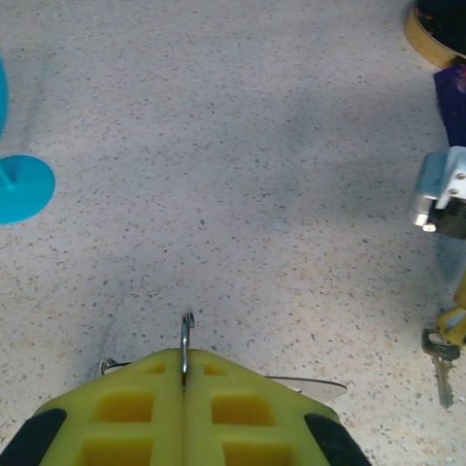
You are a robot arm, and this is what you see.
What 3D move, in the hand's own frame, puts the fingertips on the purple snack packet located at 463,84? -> 280 mm right, 34 mm up, 343 mm forward.
